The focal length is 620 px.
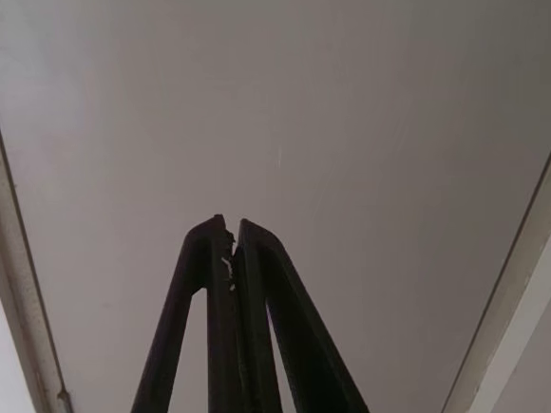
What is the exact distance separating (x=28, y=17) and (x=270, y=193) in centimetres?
26.9

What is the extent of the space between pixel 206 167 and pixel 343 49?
0.525 ft

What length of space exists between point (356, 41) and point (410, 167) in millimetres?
138

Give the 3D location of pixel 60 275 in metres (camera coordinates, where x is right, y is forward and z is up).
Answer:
(-0.240, 0.668, -0.077)

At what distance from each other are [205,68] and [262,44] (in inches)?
2.01

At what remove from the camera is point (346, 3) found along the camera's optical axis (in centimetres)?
51.7

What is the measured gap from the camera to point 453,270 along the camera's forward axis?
694mm

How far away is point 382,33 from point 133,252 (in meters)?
0.322

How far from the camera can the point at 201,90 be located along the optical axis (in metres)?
0.550

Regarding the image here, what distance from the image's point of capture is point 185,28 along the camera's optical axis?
517 millimetres

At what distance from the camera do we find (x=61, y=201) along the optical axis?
1.994ft

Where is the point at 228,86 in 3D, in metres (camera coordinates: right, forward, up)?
(-0.042, 0.549, 0.102)

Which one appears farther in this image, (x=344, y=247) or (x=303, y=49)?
(x=344, y=247)

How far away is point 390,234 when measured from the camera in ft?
2.164

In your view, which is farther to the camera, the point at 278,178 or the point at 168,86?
the point at 278,178

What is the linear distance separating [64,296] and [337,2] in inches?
16.72

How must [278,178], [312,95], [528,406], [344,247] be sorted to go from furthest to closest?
[528,406] → [344,247] → [278,178] → [312,95]

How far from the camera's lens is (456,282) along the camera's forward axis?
0.706 m

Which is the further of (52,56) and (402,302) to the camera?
(402,302)

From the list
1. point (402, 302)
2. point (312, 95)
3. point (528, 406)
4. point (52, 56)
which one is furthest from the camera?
point (528, 406)

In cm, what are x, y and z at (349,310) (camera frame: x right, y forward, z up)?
(8.3, 72.4, -12.0)

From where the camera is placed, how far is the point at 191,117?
564mm

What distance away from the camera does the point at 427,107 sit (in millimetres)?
578
